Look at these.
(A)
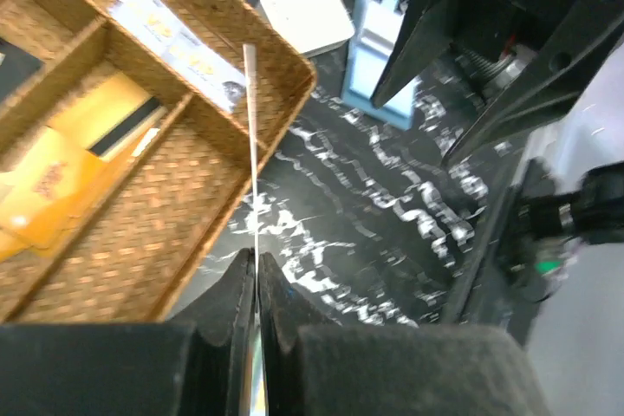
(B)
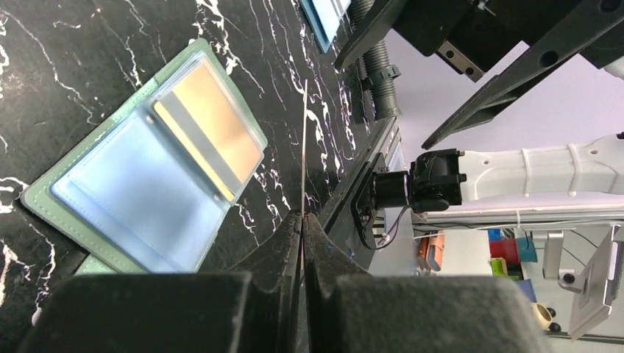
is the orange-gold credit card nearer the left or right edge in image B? left
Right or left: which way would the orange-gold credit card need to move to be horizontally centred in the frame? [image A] right
